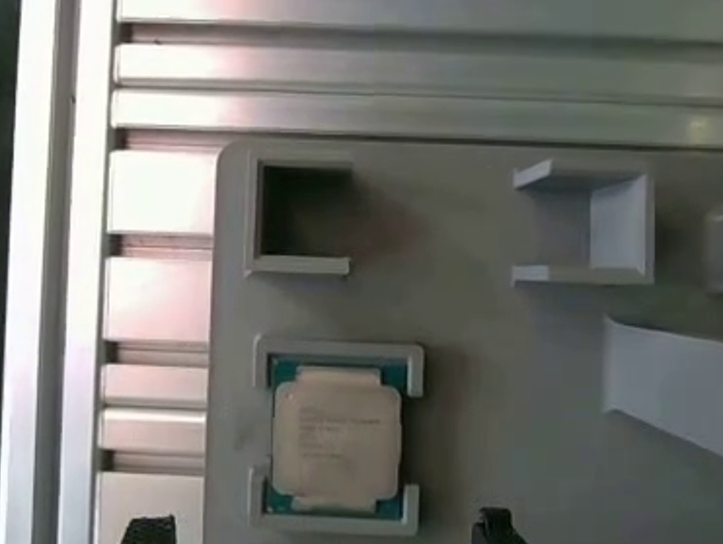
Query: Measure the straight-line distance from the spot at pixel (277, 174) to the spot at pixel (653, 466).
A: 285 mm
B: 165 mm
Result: B
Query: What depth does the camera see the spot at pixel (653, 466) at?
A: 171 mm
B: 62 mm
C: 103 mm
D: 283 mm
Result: D
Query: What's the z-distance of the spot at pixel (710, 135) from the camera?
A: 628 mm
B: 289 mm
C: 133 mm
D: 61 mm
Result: B
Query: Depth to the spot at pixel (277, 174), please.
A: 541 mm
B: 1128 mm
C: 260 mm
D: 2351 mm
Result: C
